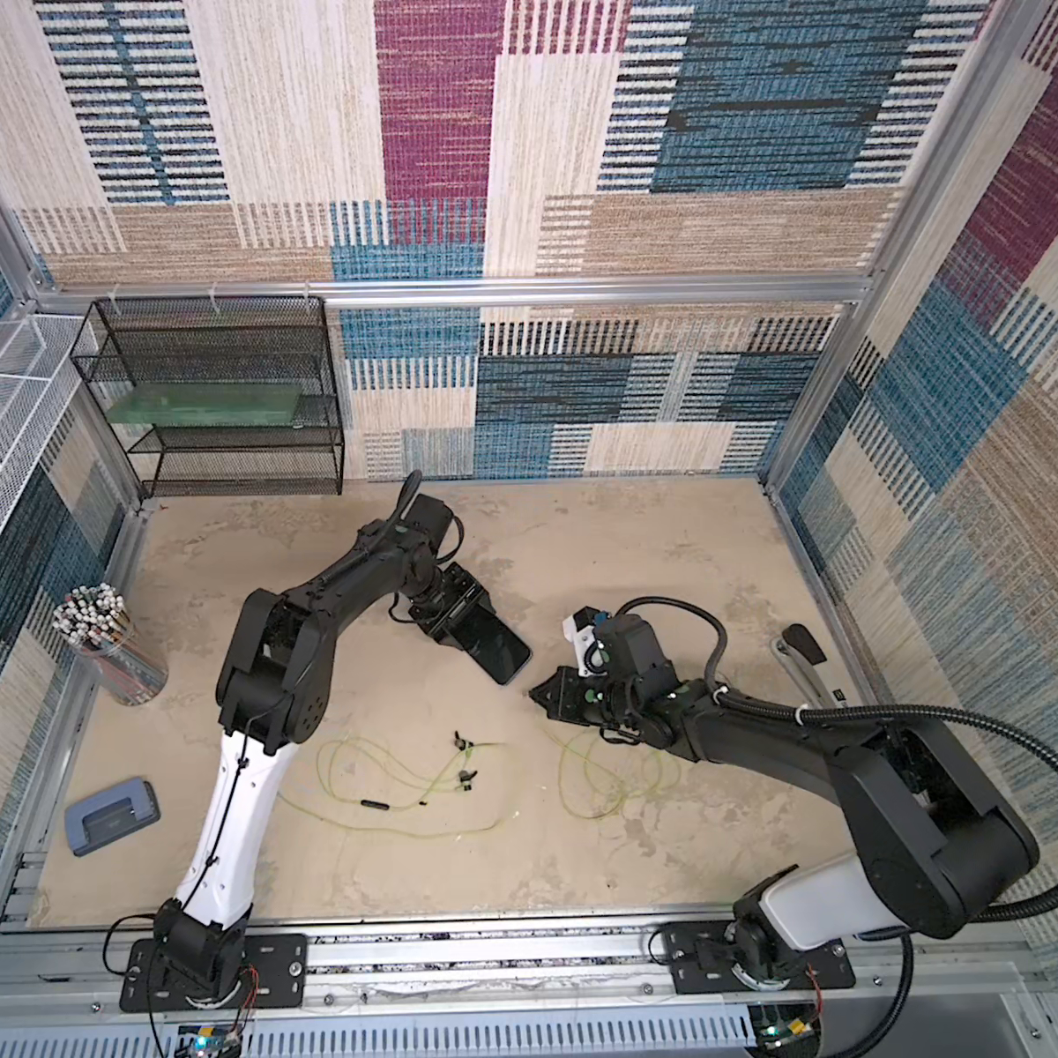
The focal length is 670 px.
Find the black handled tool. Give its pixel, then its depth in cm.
(795, 645), 96.1 cm
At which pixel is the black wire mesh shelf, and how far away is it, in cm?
(195, 390), 108.5 cm
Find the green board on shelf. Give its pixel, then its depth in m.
(157, 404), 0.996 m
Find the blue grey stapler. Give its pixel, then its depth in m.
(126, 806), 0.848 m
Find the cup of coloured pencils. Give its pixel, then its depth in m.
(130, 669), 0.912 m
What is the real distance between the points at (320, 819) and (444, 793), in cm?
16.4
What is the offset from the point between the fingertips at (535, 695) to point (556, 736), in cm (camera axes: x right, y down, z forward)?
3.1, 6.0, 1.0
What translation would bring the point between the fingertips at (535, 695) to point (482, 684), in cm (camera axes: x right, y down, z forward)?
-6.7, 0.0, 7.3
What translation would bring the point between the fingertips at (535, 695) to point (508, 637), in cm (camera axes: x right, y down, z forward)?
-3.0, -7.2, 6.3
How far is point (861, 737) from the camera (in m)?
0.503
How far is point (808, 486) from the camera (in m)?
1.174
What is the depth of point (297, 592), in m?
0.655
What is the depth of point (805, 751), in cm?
52.7
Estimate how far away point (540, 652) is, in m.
1.009
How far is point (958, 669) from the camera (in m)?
0.847
